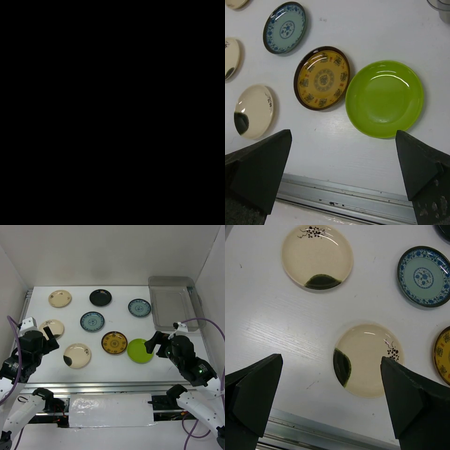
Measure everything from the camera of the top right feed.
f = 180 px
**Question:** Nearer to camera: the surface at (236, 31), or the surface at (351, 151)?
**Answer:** The surface at (351, 151), by the look of it.

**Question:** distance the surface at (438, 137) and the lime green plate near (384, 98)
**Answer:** I'd say 4.7 in.

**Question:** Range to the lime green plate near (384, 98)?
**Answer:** It's roughly 14.0 in from the lens.

